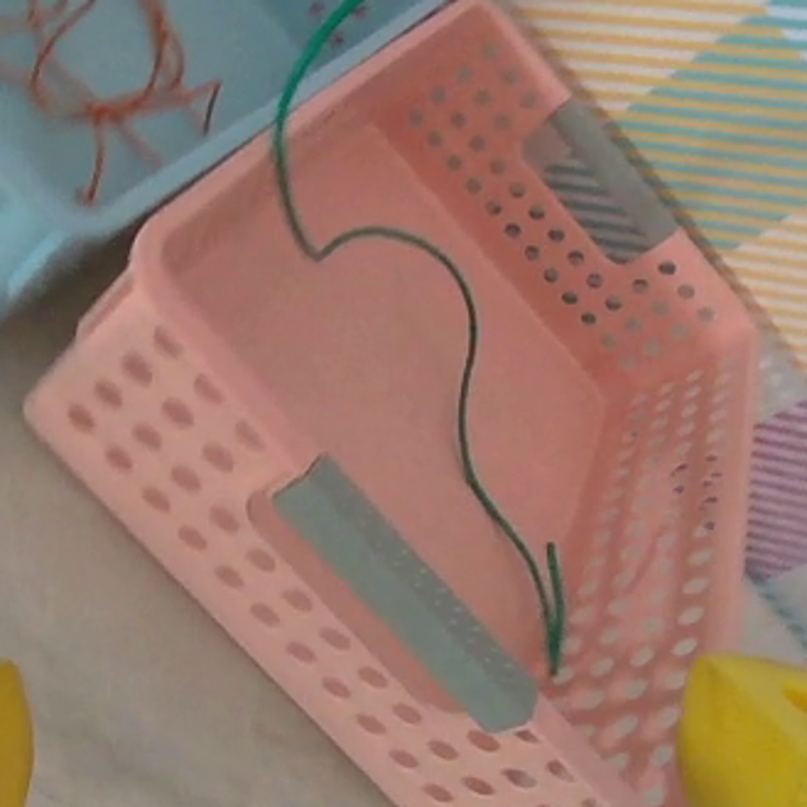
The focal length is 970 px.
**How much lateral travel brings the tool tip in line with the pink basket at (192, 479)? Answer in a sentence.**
Lining my fingers up with the pink basket at (192, 479) takes a sideways move of 1.6 inches to the left.

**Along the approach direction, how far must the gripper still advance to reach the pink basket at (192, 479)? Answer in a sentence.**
In the gripper's forward direction, the gap from the tips to the pink basket at (192, 479) measures 5.4 inches.

